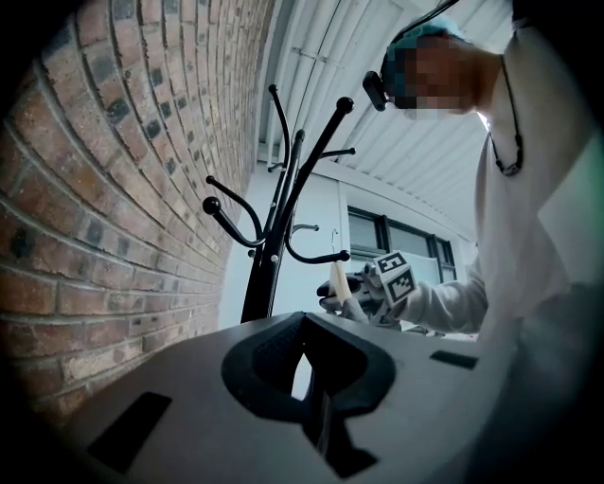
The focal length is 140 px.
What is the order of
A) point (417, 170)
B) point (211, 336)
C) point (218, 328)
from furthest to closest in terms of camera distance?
point (417, 170) > point (218, 328) > point (211, 336)

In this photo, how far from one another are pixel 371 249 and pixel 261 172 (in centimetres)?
189.8

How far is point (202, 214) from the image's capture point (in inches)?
21.77

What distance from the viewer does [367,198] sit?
2071 millimetres

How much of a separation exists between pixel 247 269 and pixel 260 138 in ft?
5.23

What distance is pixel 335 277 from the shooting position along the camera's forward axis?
232 millimetres

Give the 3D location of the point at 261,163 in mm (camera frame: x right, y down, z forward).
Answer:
(-513, -1003, 1653)

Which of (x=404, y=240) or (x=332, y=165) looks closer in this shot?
(x=332, y=165)

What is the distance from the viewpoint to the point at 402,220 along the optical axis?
2.52 m

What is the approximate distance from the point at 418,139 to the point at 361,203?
49.20 inches

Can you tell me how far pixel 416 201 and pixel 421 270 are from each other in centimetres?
138.6

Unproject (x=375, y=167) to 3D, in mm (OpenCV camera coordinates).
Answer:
(1075, -1103, 1824)

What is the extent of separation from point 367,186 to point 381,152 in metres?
0.51

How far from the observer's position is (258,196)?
58.30 inches

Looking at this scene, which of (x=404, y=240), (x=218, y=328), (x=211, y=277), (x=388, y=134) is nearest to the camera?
(x=211, y=277)

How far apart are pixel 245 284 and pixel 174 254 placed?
2.784 feet

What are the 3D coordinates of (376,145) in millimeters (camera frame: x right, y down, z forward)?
(945, -1235, 1497)

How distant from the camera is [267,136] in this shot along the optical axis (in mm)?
1523

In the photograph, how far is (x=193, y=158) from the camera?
384 millimetres

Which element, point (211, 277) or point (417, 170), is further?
point (417, 170)

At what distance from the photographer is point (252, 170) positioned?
4.790ft

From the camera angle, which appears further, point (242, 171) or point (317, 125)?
point (317, 125)

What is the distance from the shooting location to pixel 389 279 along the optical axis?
0.752ft
